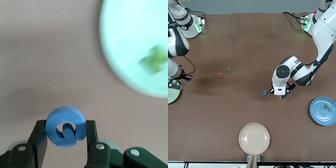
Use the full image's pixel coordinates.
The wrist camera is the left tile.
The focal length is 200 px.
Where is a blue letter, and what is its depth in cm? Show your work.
Position in the image: (65, 126)
Endpoints: (48, 137), (83, 115)
Size in the image = sqrt((83 - 48)^2 + (137 - 115)^2) = 41 px
Actual size ≈ 3.1 cm
Depth = focal length * actual size / size in the image = 200 * 3.1 / 41 = 15.1 cm
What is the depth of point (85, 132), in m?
0.145
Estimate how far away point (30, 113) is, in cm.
28.1
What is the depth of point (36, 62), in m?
0.262
